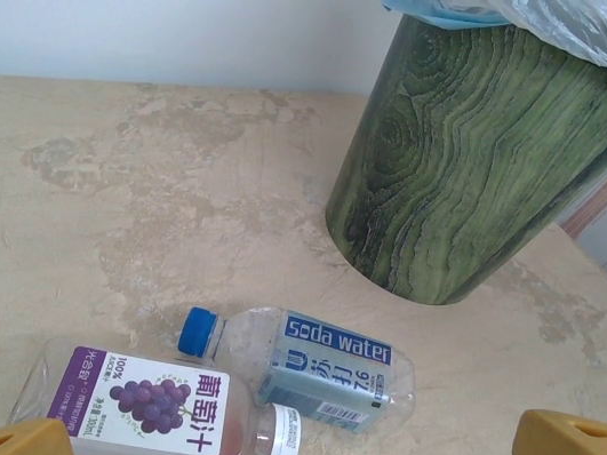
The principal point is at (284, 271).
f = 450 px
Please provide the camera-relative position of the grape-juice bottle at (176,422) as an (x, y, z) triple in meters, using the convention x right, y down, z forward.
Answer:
(-0.060, 0.084, 0.249)
